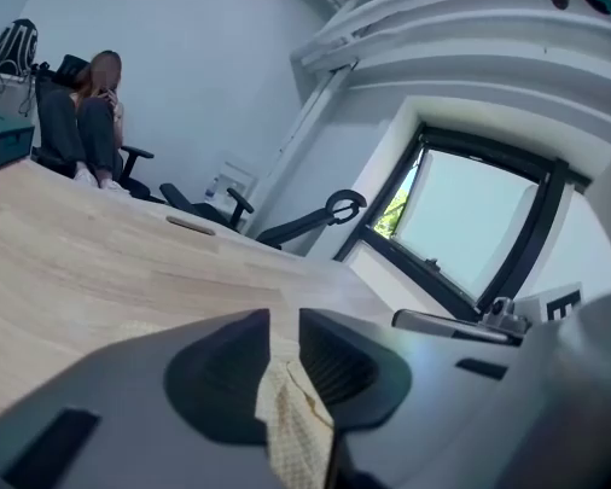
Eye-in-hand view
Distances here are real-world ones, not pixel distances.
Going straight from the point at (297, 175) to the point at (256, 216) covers 524 mm.
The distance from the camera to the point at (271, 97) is 1360 mm.
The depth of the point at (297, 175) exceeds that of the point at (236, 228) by 339 mm.
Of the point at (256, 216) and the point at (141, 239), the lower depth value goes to the point at (141, 239).
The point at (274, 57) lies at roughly 1153 mm from the camera.
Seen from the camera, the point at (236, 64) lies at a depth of 1046 mm.
